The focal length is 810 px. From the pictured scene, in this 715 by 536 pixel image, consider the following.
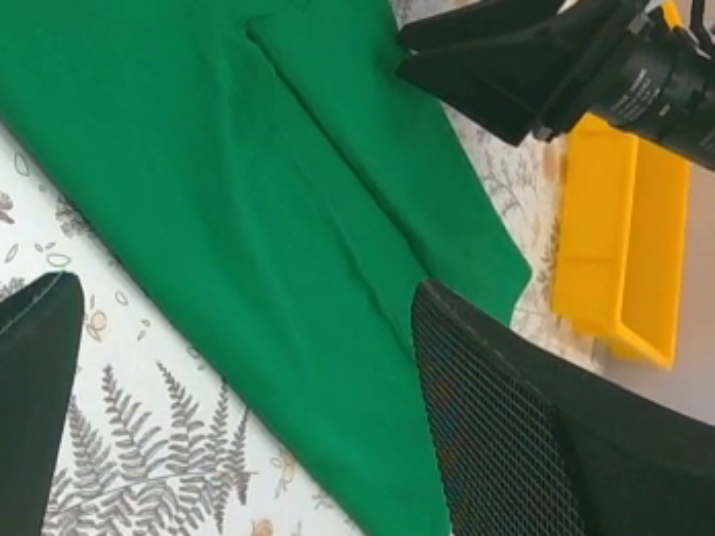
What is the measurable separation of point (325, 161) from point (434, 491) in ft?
0.840

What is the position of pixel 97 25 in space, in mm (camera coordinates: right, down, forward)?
(-96, -90, 282)

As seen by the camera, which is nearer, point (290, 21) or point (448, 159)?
point (290, 21)

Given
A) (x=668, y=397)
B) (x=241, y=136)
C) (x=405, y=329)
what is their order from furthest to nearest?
(x=668, y=397)
(x=405, y=329)
(x=241, y=136)

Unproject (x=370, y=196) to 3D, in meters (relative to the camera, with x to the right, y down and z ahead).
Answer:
(0.007, -0.042, 0.471)

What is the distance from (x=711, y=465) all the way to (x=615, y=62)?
1.309 ft

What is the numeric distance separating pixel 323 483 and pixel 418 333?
0.327 meters

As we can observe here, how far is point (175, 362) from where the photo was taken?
347 millimetres

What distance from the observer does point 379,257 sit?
0.484 metres

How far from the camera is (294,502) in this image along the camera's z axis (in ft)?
1.422

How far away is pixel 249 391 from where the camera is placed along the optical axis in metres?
0.386

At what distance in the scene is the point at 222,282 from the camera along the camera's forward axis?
0.358m

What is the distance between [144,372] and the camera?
33.2 cm

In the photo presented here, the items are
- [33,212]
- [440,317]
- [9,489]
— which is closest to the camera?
[9,489]

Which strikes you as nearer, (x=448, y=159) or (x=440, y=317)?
(x=440, y=317)

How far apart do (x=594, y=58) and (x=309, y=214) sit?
6.71 inches

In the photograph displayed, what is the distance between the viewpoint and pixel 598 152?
77.3 centimetres

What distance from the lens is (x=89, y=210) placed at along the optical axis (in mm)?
292

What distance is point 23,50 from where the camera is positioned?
0.258 m

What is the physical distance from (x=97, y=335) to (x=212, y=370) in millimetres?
73

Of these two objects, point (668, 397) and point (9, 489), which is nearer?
point (9, 489)

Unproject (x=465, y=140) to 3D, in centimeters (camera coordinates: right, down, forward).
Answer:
(7.6, -9.2, 59.1)

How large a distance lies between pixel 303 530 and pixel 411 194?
8.17 inches
